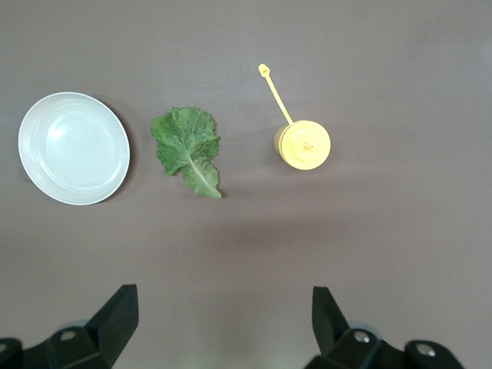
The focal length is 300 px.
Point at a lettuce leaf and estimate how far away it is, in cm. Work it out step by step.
Location: (183, 132)
Endpoints: (184, 107), (186, 184)
Size in the image = √((186 - 184)² + (184 - 107)²) = 77 px
Actual size ≈ 13.5 cm
Distance from the camera = focal length · actual size / size in the image = 300 · 13.5 / 77 = 52.6 cm
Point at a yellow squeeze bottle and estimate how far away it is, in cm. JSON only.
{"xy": [301, 141], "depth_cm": 36.0}
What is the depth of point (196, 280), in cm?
58.8
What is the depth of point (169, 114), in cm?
52.5
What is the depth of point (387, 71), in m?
0.506
